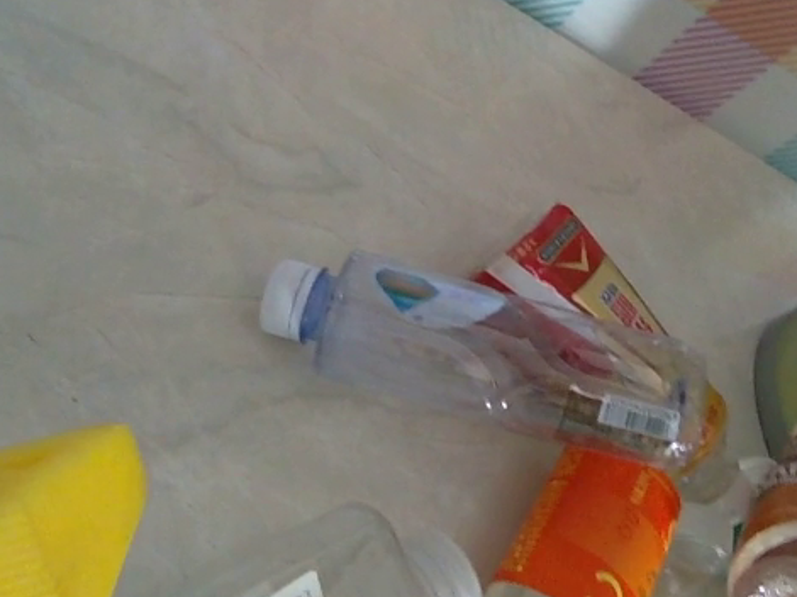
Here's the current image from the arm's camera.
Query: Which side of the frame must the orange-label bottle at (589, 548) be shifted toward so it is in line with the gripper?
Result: Left
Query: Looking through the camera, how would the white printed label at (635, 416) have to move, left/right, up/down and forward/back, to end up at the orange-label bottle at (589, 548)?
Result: Left by 0.016 m, down by 0.053 m, forward by 0.004 m
